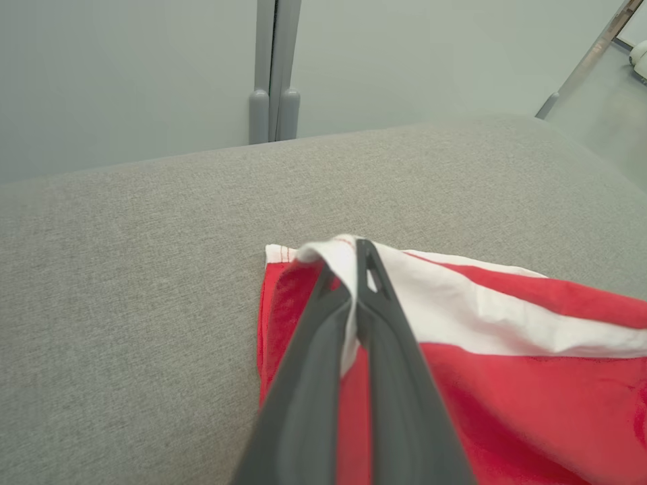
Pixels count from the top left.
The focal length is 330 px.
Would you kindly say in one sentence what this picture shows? The picture shows a gripper holding a red and white cloth over a grey surface.
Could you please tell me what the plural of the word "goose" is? The plural of "goose" is "geese".
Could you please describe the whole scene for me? A gripper with two dark fingers is pinching a red and white piece of fabric above a grey, textured surface. Behind the surface there are pale panels and some slim grey posts.
how far apart the point at (278, 67) and the garment at (519, 397) 25.5 inches
What distance separates the point at (278, 67) from the camera? 24.7 inches
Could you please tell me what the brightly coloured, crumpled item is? A red and white cloth.
Find the distance between the garment at (519, 397) and the camera. 7.8 inches
